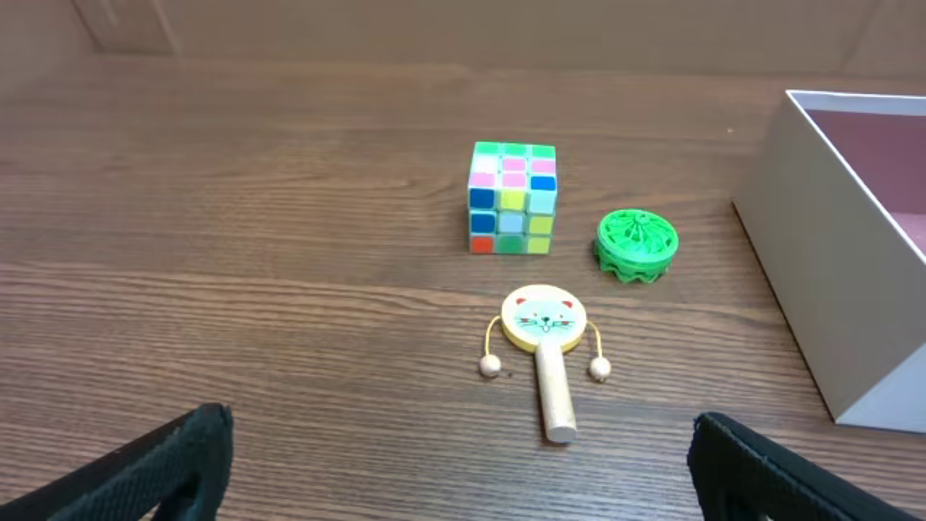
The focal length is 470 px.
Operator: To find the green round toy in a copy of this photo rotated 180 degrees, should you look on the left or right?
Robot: Left
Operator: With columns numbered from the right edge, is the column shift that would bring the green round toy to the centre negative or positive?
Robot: Positive
